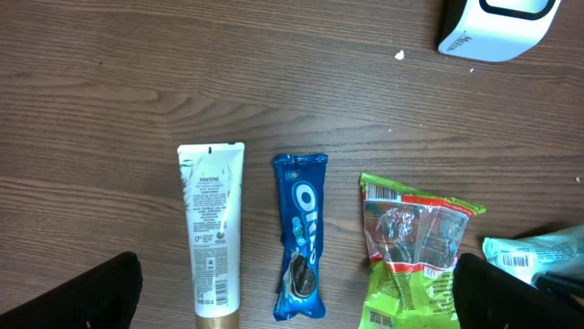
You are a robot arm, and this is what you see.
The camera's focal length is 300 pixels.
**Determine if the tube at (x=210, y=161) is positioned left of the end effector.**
Yes

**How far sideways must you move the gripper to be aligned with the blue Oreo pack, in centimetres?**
Right: 1.0cm

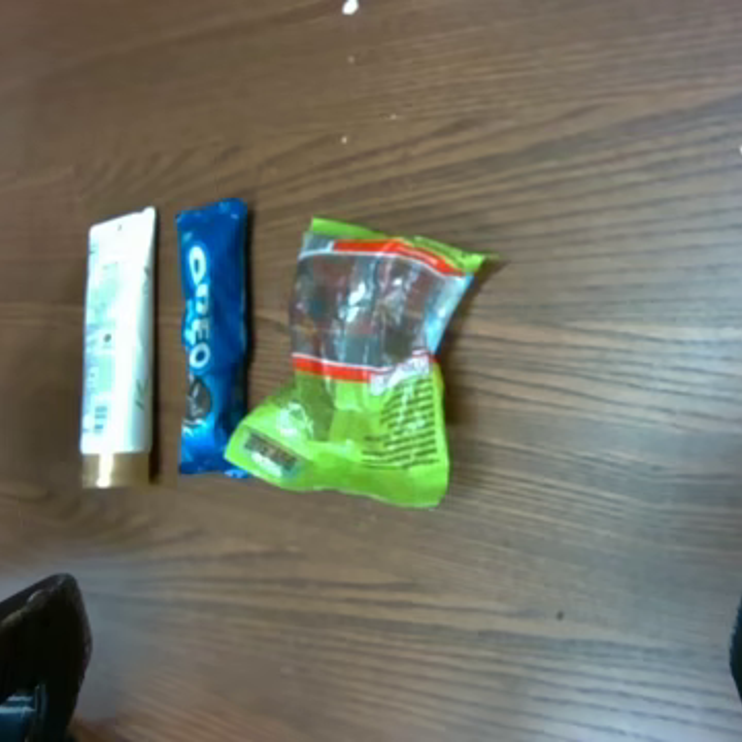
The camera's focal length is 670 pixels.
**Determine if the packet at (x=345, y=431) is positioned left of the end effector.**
Yes

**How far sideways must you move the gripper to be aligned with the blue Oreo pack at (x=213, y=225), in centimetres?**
Left: 13.7cm

